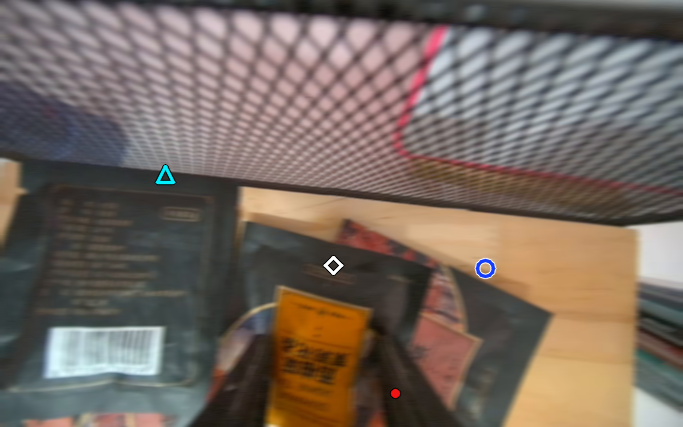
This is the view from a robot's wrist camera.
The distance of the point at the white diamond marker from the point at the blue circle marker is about 7 cm.
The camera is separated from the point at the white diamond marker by 10 cm.
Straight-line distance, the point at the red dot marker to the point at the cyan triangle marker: 12 cm.
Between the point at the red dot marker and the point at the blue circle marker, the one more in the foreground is the point at the red dot marker.
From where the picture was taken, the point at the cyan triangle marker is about 11 cm away.
